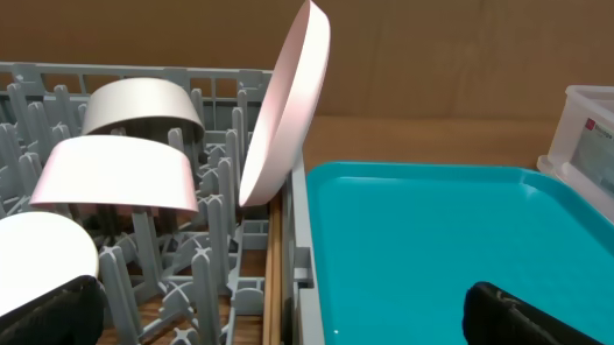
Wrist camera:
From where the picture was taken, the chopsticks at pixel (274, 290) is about twenty-five centimetres away.
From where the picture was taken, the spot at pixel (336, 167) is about forty-five centimetres away.
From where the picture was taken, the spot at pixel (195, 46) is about fifty-five centimetres away.
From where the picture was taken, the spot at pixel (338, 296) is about thirty centimetres away.
